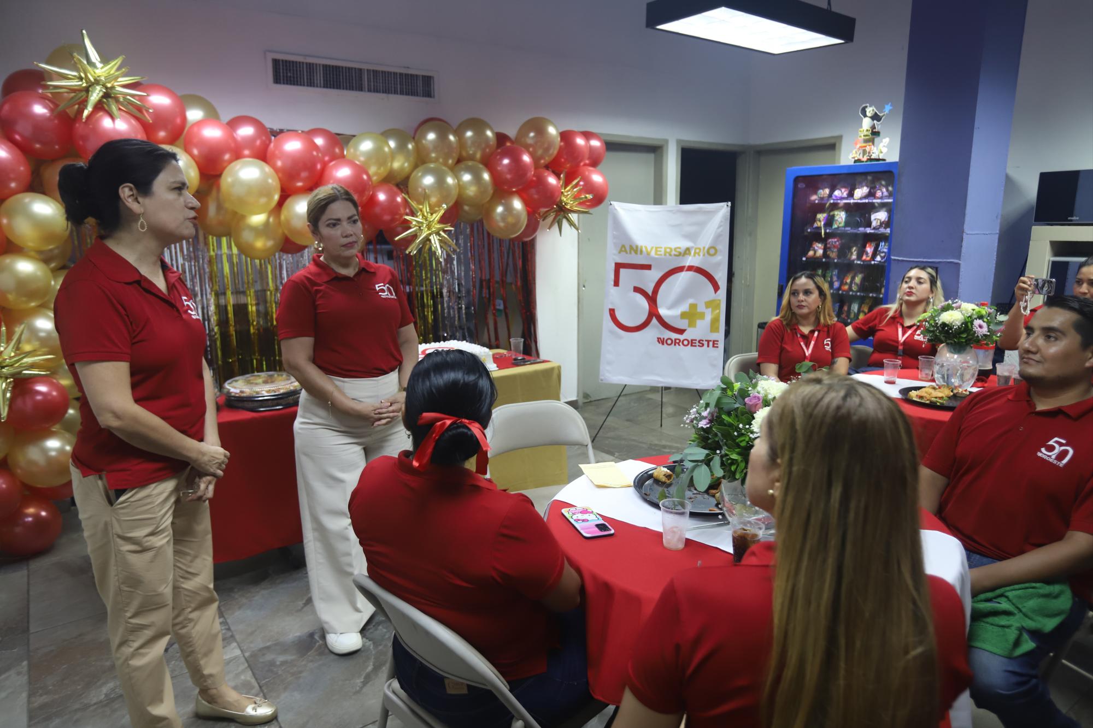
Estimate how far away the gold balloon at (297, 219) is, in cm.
328.1
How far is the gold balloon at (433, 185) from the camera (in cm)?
377.1
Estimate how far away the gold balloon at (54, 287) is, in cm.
295.1
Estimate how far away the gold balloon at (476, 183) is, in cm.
398.6
